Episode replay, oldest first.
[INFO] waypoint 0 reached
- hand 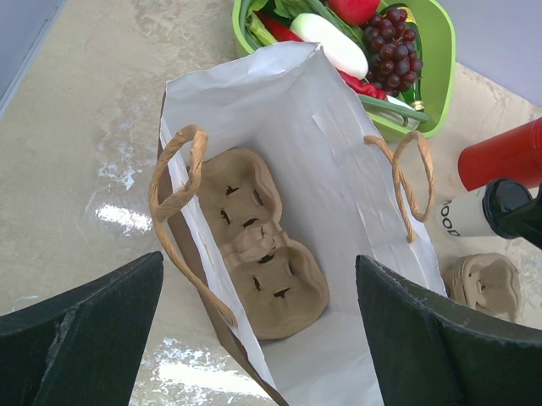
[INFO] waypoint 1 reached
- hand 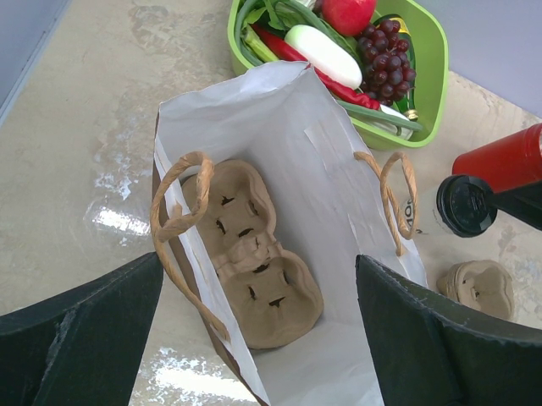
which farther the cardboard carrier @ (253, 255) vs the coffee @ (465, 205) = coffee
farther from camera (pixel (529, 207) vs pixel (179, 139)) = pixel (529, 207)
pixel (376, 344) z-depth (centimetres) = 11.7
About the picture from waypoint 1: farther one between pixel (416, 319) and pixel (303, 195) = pixel (303, 195)
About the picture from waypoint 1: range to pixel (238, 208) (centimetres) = 39.3
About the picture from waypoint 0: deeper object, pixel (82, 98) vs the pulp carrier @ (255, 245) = pixel (82, 98)
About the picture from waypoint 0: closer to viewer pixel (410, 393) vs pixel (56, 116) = pixel (410, 393)
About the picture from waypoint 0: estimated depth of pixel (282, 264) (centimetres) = 38.2
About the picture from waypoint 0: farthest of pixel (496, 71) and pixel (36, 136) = pixel (496, 71)
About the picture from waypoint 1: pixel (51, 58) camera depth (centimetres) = 42.3
